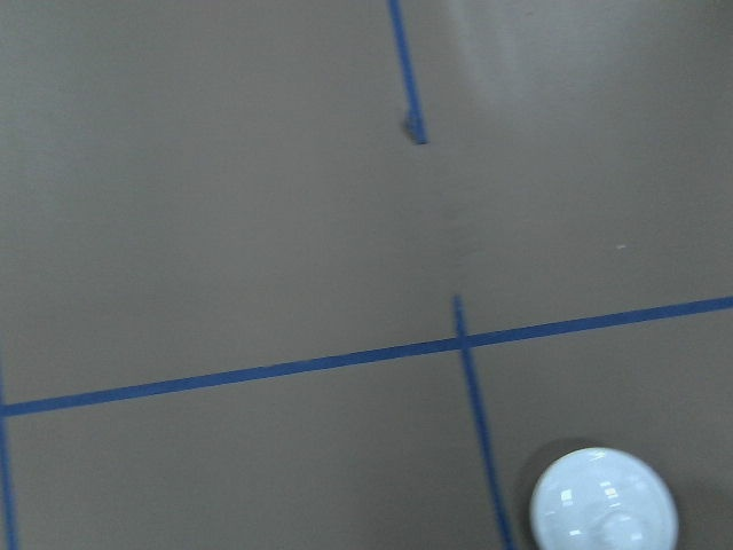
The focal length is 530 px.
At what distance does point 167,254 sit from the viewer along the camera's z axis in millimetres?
460

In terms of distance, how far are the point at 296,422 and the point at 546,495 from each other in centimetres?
20.5

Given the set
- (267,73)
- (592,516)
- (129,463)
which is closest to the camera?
(592,516)

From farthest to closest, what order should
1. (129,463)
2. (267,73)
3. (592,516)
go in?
(267,73), (129,463), (592,516)

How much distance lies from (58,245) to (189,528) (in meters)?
0.265

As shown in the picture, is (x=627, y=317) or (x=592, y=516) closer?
(x=592, y=516)

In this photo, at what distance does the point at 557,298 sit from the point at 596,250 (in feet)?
0.175

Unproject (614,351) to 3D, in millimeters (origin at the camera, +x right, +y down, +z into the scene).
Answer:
(203, 60, 438)

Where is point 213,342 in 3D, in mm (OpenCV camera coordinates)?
(-129, 54, 449)

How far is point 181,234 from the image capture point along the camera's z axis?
18.21 inches

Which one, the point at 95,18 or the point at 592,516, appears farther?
the point at 95,18

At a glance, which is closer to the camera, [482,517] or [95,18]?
[482,517]

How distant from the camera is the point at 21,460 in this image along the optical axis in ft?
1.448

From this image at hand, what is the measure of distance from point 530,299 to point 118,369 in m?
0.351

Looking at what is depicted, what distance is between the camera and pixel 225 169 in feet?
1.540

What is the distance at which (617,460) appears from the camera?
0.416 meters

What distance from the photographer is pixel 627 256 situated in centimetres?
44.8

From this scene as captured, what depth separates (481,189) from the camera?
18.08 inches

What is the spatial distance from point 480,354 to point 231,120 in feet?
0.976

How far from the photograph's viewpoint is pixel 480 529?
423 mm

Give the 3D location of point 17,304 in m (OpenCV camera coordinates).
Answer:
(-0.302, 0.022, 0.459)

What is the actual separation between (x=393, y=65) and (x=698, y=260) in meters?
0.310

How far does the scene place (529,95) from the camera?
18.49 inches
